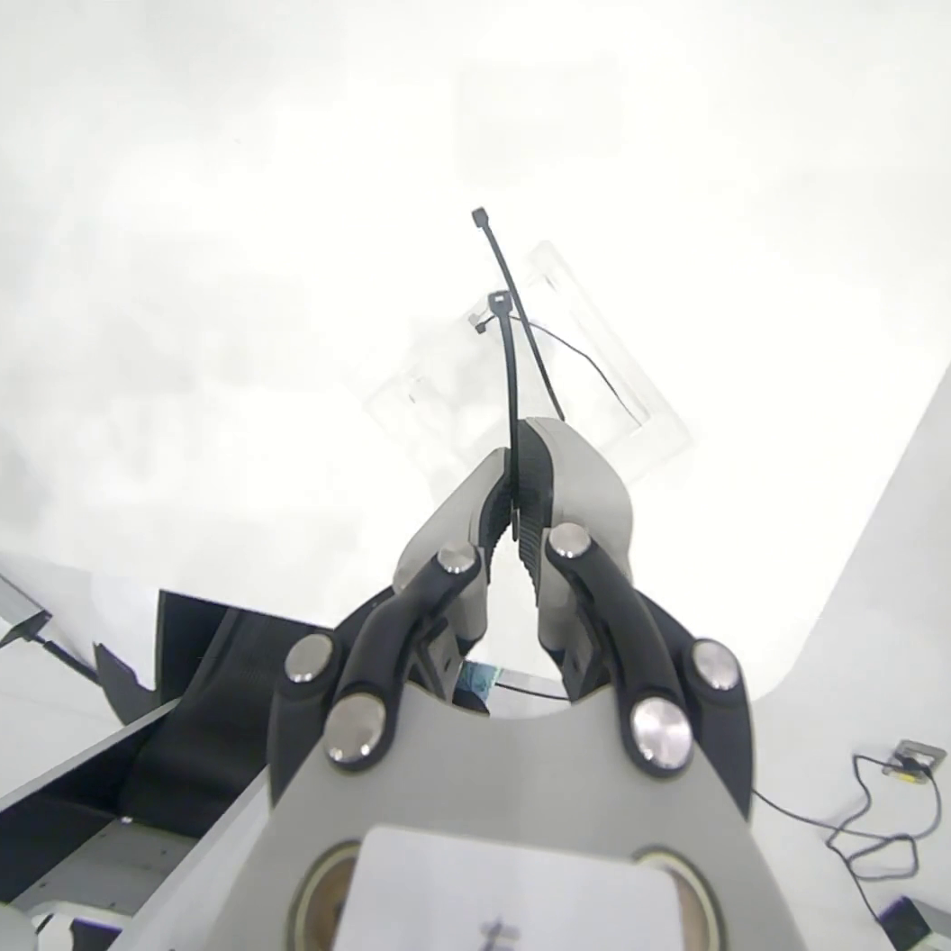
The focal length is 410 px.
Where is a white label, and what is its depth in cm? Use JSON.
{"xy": [423, 890], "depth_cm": 4.6}
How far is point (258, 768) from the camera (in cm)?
57.2
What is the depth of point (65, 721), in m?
1.15
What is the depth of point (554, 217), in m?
0.18
